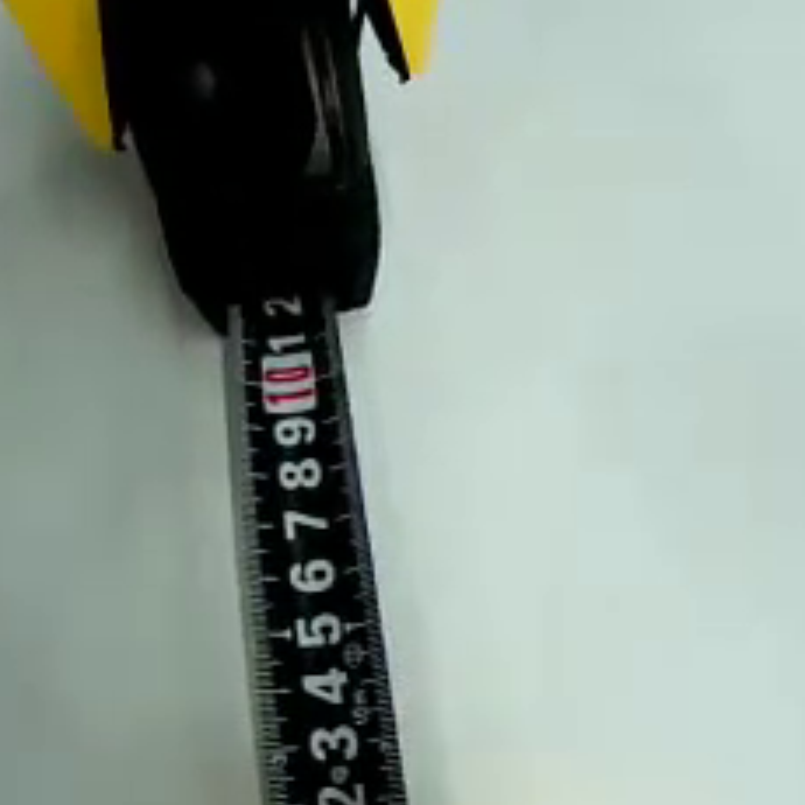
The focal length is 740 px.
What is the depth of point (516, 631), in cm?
13.6
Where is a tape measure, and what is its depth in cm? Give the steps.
Position in the image: (327, 726)
Edge pixels: (247, 621), (375, 603)
Span in the image = √((375 − 247)² + (621 − 603)²) = 129 px
True span ≈ 2.2 cm
Depth = focal length × true span / span in the image = 740 × 2.2 / 129 = 12.6 cm
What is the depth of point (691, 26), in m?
0.193
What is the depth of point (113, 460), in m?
0.155
